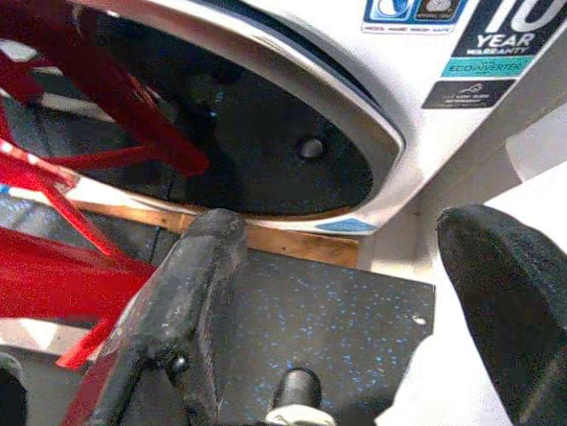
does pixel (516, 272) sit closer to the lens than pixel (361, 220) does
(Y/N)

Y

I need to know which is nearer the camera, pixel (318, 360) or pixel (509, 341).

pixel (509, 341)

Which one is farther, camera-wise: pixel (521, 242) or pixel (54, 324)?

pixel (54, 324)

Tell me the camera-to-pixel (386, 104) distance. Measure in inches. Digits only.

9.6

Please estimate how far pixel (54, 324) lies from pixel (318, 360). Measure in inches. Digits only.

18.4

